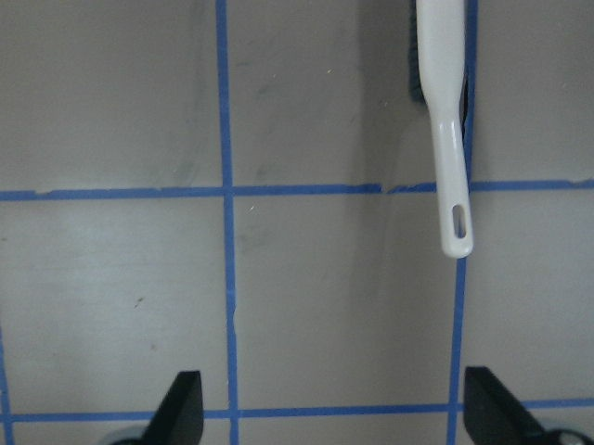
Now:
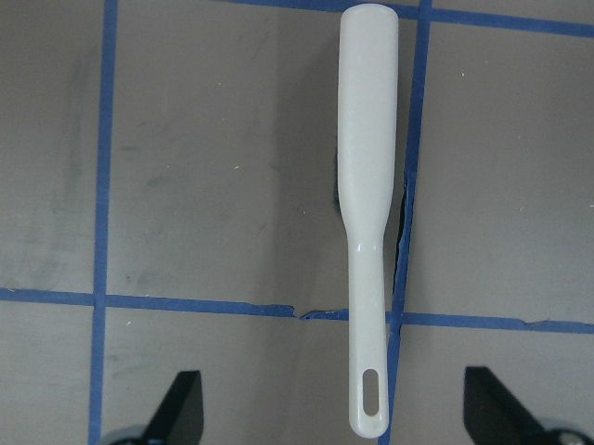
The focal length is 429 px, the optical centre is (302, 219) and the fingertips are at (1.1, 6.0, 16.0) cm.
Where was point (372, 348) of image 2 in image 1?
[457, 189]
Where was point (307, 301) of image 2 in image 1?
[392, 179]
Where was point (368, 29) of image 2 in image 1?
out of view
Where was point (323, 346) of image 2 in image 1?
[406, 214]
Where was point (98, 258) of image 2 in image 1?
[224, 157]
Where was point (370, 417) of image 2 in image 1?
[460, 239]
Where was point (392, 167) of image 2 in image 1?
[462, 50]
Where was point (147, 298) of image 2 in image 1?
[265, 186]
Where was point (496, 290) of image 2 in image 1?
[545, 157]
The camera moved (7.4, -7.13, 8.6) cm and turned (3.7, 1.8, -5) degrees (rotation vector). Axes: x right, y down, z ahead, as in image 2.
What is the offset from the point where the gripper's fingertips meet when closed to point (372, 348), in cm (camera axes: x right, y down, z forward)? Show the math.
Same point in image 1: (457, 189)
Lens distortion: small
Without the rotation = (457, 189) rotated by (-3.7, -1.8, 5) degrees = (443, 230)
Parallax in y = 230 - 348 = -118 px
Pixels from centre = 230 - 219 = 11 px
Depth = (focal length × move down - pixels from centre × move ahead) / parallax = (429 × (-7.13) - 11 × 8.6) / (-118) = (-3058.77 - 94.6) / (-118) = -3153.37 / (-118) = 26.7 cm
Right of the camera = (x - centre x) × depth / focal length = (372 - 302) × 26.7 / 429 = 4.4 cm
Down from the camera = (y - centre y) × depth / focal length = (348 - 219) × 26.7 / 429 = 8.0 cm
From the fingertips = (right, down, depth) - fingertips = (4.4, 8.0, 26.7) - (1.1, 6.0, 16.0) = (3.3, 2.0, 10.7) cm
If I closed now, would that point be between the fingertips? no
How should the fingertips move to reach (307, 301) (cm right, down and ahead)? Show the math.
Same point in image 1: (392, 179)
Lens distortion: small
Without the rotation = (392, 179) rotated by (-3.7, -1.8, 5) degrees = (380, 214)
Parallax in y = 214 - 301 = -87 px
Pixels from centre = 214 - 219 = -5 px
Depth = (focal length × move down - pixels from centre × move ahead) / parallax = (429 × (-7.13) - (-5) × 8.6) / (-87) = (-3058.77 - (-43)) / (-87) = -3015.77 / (-87) = 34.7 cm
Right of the camera = (x - centre x) × depth / focal length = (307 - 302) × 34.7 / 429 = 0.4 cm
Down from the camera = (y - centre y) × depth / focal length = (301 - 219) × 34.7 / 429 = 6.6 cm
From the fingertips = (right, down, depth) - fingertips = (0.4, 6.6, 34.7) - (1.1, 6.0, 16.0) = (-0.7, 0.6, 18.7) cm
If I closed now, would that point be between the fingertips? no
